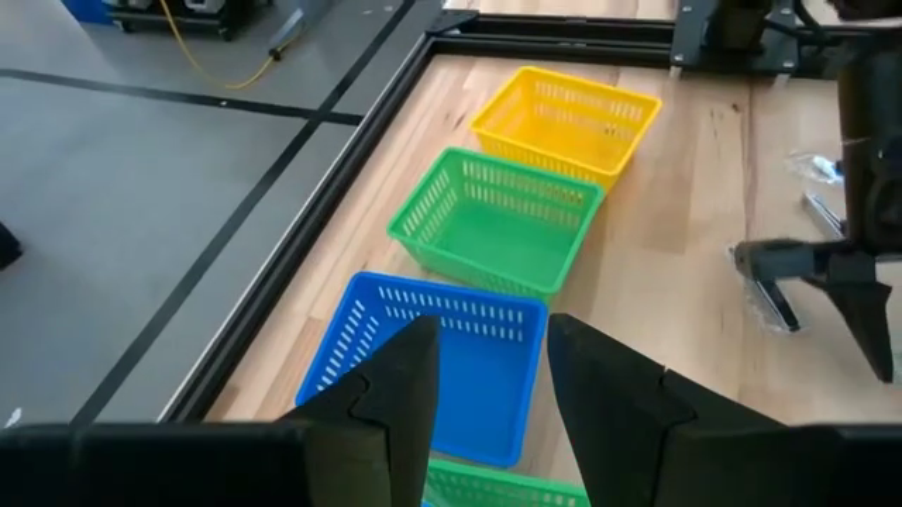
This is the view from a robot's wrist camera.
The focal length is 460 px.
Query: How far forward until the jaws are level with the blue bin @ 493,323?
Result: ~217 millimetres
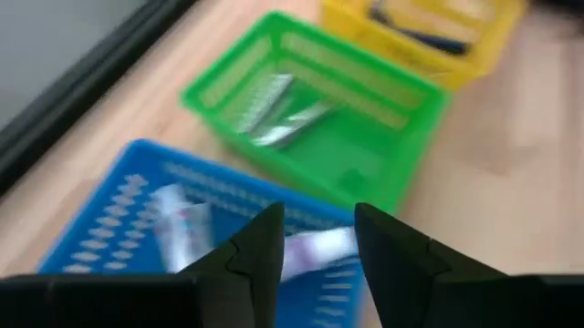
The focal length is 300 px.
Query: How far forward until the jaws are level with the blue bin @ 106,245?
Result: ~46 millimetres
